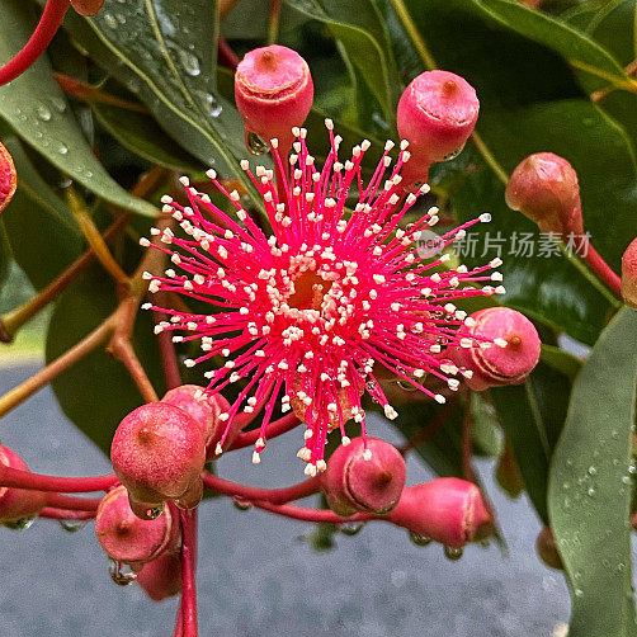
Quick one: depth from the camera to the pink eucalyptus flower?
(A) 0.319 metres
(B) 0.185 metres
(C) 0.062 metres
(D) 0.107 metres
B
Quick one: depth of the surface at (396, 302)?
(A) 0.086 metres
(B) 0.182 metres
B
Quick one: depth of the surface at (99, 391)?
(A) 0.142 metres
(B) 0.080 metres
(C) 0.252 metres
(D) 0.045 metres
C
